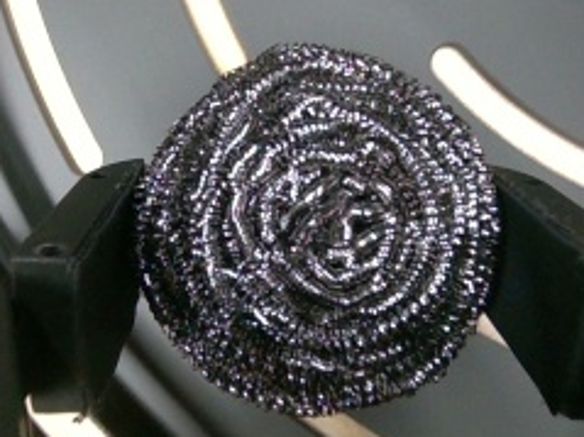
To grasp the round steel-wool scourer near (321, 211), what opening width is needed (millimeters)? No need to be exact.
50 millimetres

